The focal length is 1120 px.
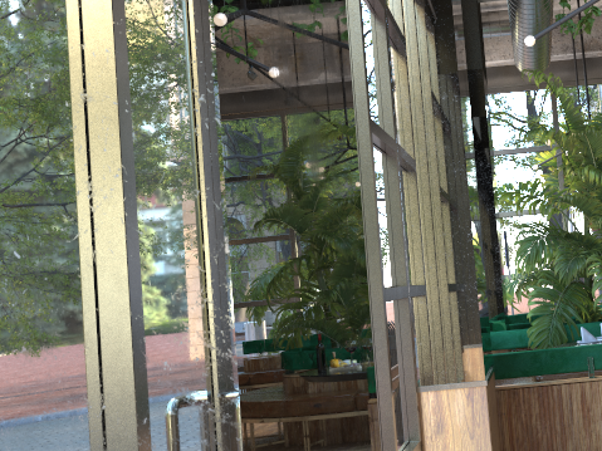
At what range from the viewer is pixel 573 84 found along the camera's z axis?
1412cm

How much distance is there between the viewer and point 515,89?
14.3 meters

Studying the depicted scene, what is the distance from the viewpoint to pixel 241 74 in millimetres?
1480

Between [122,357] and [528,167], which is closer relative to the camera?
[122,357]

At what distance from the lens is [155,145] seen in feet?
4.53

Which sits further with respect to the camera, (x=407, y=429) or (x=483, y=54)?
(x=483, y=54)

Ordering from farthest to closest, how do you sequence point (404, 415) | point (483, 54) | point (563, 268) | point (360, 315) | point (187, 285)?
point (483, 54) > point (563, 268) > point (404, 415) > point (360, 315) > point (187, 285)

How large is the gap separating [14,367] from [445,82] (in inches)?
201

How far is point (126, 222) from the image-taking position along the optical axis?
1.38 meters

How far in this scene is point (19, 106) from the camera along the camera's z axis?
1.42m

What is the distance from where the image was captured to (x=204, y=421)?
135 cm

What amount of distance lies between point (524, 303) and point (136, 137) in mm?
13223

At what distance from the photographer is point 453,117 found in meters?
6.26

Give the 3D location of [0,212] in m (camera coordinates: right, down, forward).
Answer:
(-0.34, -0.02, 1.41)

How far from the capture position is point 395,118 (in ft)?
20.8

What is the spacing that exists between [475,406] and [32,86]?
506cm

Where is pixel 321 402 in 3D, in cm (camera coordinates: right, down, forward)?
(3, 28, 179)

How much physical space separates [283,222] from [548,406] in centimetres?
577

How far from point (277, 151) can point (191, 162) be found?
0.29 metres

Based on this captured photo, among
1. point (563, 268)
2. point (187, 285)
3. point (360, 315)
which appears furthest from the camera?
point (563, 268)

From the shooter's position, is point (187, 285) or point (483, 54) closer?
point (187, 285)

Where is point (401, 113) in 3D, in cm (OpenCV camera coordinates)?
(56, -63, 633)

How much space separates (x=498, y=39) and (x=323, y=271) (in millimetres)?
12115
